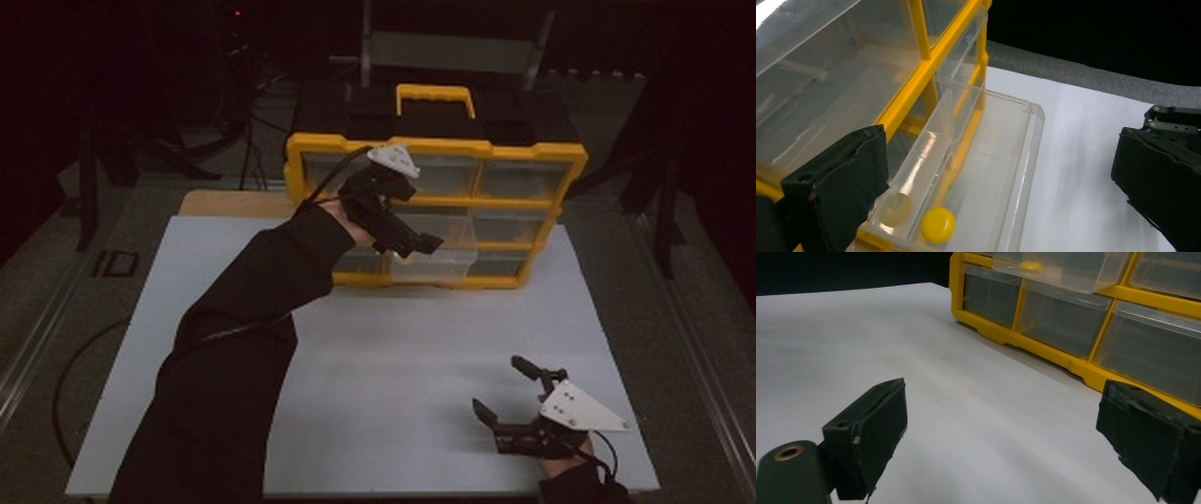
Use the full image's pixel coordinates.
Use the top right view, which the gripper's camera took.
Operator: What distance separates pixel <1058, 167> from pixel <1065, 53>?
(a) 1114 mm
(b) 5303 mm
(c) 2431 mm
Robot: a
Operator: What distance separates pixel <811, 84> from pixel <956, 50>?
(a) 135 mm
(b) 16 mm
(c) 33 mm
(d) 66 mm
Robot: a
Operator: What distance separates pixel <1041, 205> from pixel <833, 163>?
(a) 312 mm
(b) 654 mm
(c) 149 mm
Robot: a
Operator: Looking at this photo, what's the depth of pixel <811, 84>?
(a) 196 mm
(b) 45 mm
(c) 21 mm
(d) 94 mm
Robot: d
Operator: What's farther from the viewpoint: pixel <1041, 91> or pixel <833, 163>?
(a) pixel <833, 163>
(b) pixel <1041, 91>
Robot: b
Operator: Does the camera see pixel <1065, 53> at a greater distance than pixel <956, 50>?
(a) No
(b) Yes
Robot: b
